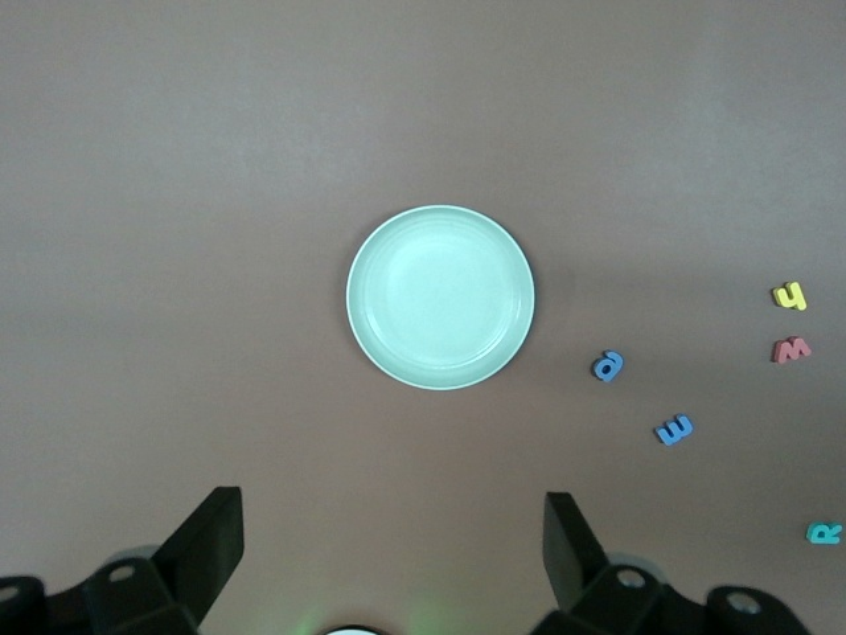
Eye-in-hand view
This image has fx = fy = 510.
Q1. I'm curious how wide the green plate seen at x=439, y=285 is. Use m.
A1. 0.198 m

